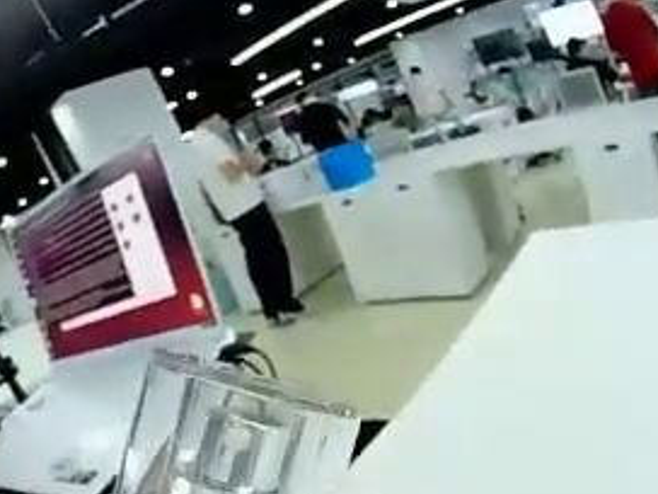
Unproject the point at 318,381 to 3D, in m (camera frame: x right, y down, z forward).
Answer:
(-0.045, 0.654, 2.468)

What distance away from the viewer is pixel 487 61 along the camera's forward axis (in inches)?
212.68

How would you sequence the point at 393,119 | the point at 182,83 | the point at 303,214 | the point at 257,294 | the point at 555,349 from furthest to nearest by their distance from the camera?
the point at 393,119 → the point at 182,83 → the point at 303,214 → the point at 257,294 → the point at 555,349

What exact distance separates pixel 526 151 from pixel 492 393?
77.44 inches

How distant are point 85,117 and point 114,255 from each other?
4417 millimetres

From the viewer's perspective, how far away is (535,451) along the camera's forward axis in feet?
1.514

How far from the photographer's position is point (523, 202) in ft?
13.967

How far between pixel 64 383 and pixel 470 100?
5.778m

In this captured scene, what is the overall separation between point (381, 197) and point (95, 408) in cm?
252.6

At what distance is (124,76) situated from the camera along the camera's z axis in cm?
468.3

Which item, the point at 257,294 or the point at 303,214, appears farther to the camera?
the point at 303,214

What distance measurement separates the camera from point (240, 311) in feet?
13.508

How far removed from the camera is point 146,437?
0.075 meters

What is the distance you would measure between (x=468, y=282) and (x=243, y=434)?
288.5 cm

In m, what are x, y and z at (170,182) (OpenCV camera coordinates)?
(-0.163, -0.071, 0.523)

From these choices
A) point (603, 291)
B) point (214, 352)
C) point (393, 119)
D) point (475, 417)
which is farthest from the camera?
point (393, 119)

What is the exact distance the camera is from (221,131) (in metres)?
3.413

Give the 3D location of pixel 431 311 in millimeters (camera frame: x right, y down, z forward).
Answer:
(586, 333, 2849)

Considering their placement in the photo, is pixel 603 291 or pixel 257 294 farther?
pixel 257 294

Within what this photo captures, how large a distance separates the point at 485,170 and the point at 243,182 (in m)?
1.609

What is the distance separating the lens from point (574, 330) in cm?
66.0

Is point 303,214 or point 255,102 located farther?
point 255,102

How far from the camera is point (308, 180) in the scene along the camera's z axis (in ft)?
11.282
